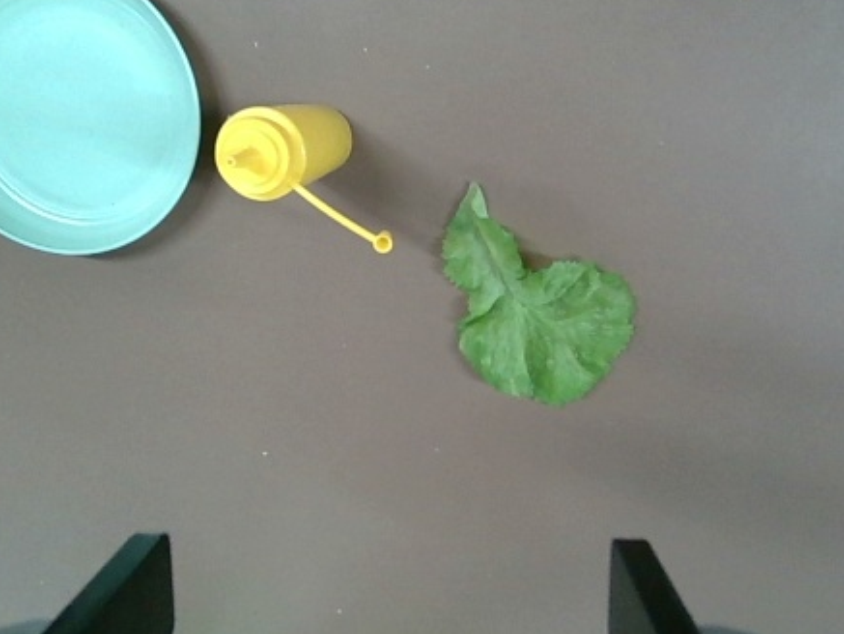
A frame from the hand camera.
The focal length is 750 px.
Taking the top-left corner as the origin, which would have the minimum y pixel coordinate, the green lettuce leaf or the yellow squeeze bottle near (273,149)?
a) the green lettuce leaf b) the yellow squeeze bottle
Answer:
b)
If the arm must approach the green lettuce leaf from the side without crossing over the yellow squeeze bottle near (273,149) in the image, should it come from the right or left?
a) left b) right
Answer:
b)
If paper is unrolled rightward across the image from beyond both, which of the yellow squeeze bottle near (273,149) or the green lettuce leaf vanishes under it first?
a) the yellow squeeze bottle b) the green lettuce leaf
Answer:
a)
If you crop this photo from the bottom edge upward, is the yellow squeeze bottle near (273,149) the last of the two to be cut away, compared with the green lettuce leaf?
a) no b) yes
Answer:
b)
